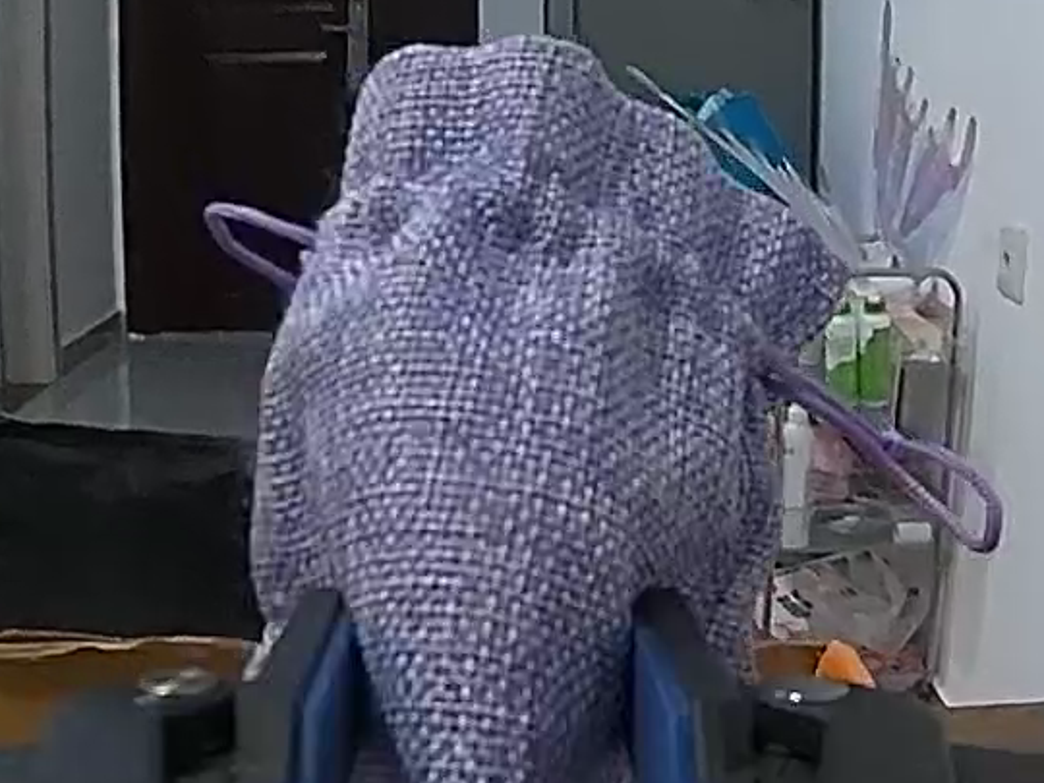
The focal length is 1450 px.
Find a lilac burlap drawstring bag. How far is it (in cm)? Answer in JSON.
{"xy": [515, 412], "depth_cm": 15.1}
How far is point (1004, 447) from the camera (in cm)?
170.7
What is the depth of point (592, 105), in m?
0.18
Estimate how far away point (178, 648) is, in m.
0.36
